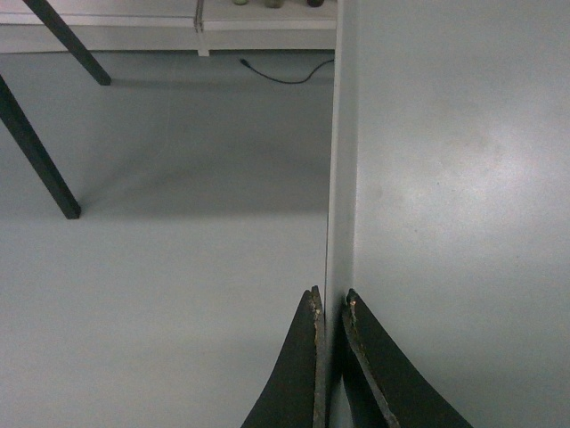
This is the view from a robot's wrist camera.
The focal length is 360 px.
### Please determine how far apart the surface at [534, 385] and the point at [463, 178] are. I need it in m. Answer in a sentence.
They're about 0.062 metres apart.

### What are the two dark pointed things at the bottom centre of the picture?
They are the fingers of the gripper.

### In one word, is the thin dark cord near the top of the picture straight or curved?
Curved

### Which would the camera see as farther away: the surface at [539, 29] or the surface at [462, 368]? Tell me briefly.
Farther: the surface at [539, 29]

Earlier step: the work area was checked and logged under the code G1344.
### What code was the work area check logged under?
Code G1344

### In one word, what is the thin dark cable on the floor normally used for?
Connecting

